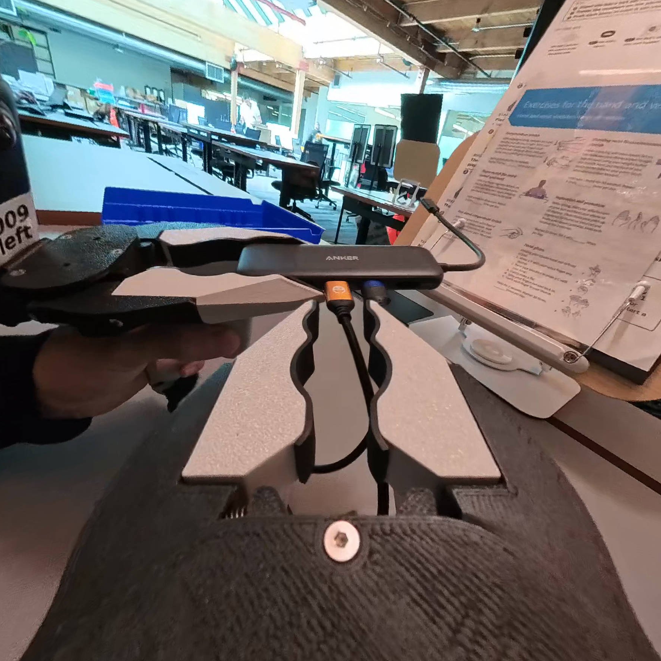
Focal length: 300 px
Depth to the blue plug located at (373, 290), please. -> about 6.3 in
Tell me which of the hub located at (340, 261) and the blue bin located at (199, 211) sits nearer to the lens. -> the hub
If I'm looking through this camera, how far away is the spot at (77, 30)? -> about 188.7 in
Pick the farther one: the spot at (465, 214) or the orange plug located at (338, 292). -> the spot at (465, 214)
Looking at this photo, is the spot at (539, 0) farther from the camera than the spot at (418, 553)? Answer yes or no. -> yes
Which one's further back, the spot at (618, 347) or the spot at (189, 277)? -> the spot at (618, 347)
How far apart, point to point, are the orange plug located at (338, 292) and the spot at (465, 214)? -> about 12.5 in
